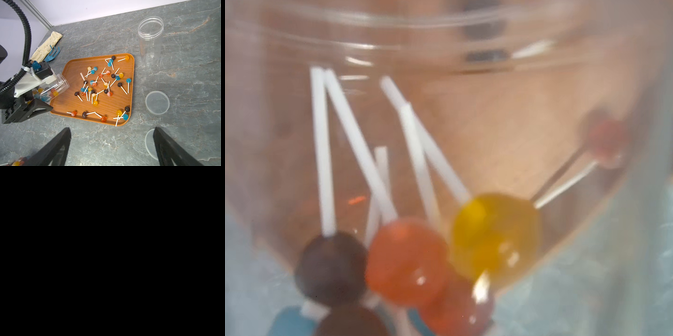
> How far from the point at (636, 294) is the point at (670, 190)? Report lengths in cm. Number only.
4.3
> the depth at the point at (553, 108)? Report lengths in cm. Number only.
11.6
> Which has the larger depth value, the point at (636, 294) or the point at (554, 124)?
point at (636, 294)
